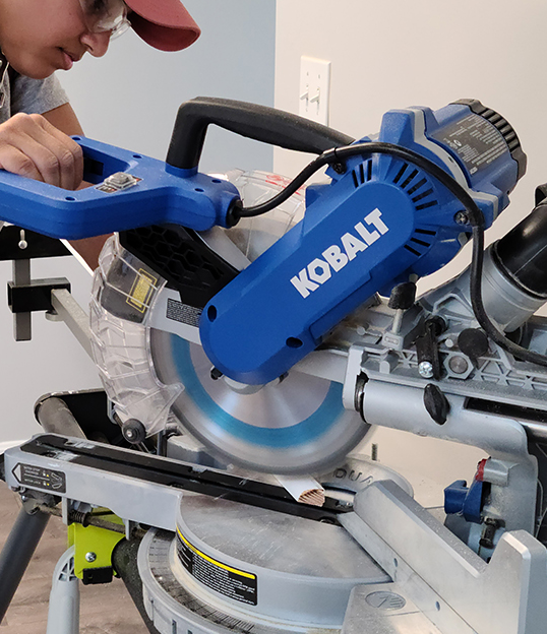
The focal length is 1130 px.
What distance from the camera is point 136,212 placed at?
0.94 metres

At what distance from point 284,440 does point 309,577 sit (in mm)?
213

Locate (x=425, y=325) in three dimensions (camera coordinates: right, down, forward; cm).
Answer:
(12, 1, 91)

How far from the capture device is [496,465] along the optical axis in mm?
890

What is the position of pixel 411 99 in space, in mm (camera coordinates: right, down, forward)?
(191, -305, 1660)

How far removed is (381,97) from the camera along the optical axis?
5.70 ft

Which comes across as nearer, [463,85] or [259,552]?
[259,552]

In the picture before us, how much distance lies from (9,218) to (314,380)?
1.11 feet

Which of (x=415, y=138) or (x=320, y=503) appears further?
(x=320, y=503)

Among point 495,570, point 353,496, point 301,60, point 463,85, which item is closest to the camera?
point 495,570

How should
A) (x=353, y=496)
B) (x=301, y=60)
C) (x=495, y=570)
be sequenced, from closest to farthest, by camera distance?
(x=495, y=570), (x=353, y=496), (x=301, y=60)

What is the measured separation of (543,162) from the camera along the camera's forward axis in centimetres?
138

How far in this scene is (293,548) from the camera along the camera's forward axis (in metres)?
1.00

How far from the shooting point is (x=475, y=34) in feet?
4.92

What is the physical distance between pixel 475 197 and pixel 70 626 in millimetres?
798

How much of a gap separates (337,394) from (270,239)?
0.56 feet

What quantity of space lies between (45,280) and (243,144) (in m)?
1.68

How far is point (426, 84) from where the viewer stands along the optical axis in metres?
1.62

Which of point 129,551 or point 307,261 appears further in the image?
point 129,551

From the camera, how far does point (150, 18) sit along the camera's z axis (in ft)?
3.61

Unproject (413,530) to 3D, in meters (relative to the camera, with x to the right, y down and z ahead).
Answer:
(0.11, 0.18, 0.93)

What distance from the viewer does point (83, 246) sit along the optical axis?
1.45m

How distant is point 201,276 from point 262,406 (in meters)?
0.17
